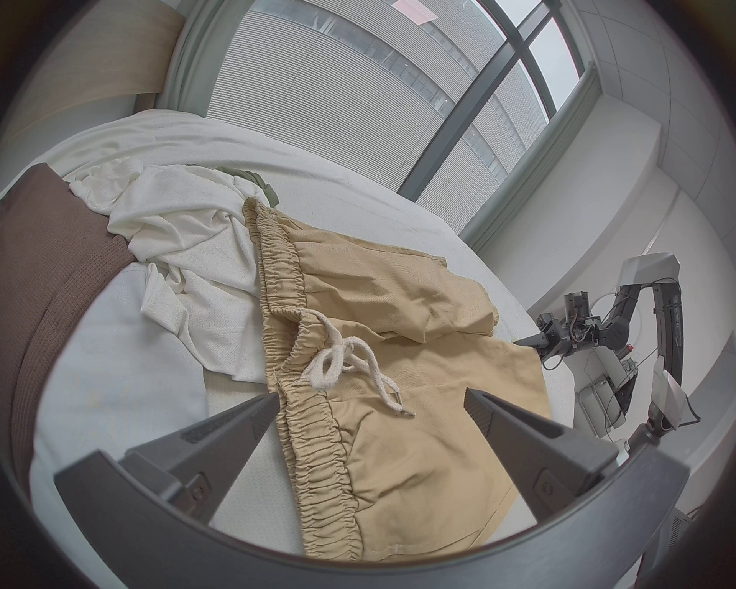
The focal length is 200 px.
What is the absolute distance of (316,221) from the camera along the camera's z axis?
12.73 inches

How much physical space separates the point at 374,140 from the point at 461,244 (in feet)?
2.67

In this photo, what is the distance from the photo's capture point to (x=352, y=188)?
60.9 cm

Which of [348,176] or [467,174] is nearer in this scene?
[348,176]

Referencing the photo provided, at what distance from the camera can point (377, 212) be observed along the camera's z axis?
544 millimetres

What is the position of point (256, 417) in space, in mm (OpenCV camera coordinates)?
(-44, 49, 65)

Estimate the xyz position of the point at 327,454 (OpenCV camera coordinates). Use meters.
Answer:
(-0.022, 0.090, 0.092)

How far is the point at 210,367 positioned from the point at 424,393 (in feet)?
0.61

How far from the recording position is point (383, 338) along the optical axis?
7.06 inches

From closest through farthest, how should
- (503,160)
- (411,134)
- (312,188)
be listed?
(312,188) < (411,134) < (503,160)

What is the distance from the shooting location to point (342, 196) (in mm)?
490

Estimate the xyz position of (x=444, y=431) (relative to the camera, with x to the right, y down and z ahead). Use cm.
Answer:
(7.3, 13.0, 15.8)

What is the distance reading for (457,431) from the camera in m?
0.17

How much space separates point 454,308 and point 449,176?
4.711ft

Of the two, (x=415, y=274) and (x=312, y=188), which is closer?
(x=415, y=274)

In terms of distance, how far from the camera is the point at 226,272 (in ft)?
0.43

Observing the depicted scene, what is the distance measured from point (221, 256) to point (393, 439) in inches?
7.55

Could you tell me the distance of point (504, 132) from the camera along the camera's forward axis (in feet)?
3.48

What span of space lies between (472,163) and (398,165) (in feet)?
1.98

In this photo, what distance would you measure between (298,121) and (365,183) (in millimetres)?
543

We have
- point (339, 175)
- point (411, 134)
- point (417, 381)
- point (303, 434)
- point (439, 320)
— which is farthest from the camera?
point (411, 134)

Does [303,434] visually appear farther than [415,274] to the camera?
No

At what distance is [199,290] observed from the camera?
111 mm
